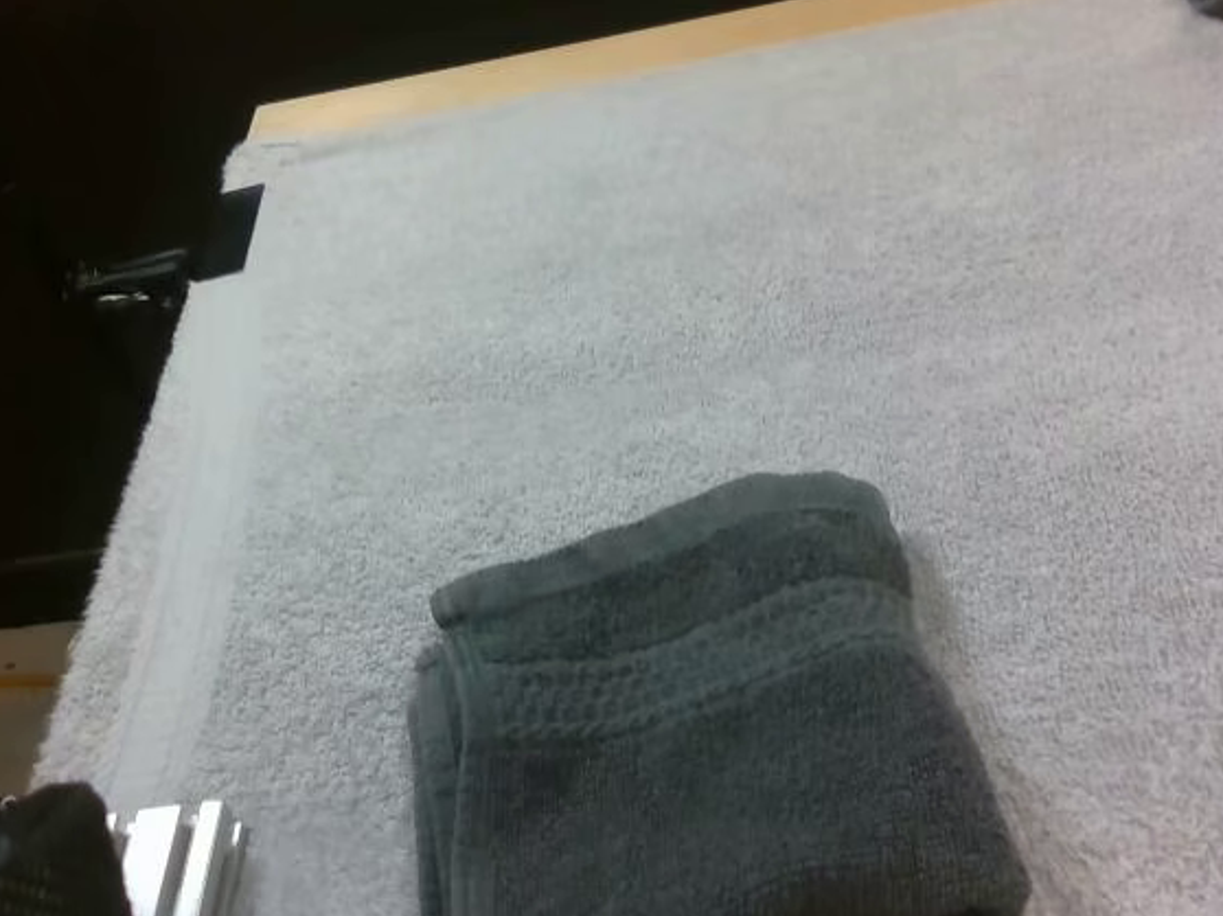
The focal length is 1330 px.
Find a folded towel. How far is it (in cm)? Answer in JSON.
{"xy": [706, 757], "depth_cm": 33.6}
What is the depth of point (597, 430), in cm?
46.5
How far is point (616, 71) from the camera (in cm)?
63.8
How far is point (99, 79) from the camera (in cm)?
78.5
